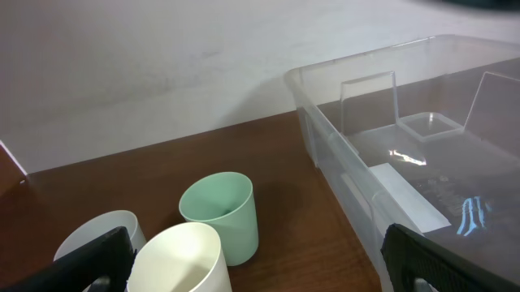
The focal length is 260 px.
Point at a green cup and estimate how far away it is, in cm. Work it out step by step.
Pixel: (217, 199)
Edge pixels: (200, 180), (258, 243)
Span in the image = sqrt((258 - 200)^2 + (243 - 180)^2) = 86 px
Real span: about 9.8 cm
Distance = focal length * real span / span in the image = 260 * 9.8 / 86 = 29.6 cm
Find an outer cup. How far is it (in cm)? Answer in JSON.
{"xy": [179, 264], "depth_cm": 25.5}
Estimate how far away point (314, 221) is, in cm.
32.7
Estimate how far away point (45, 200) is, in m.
0.515
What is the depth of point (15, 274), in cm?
35.7
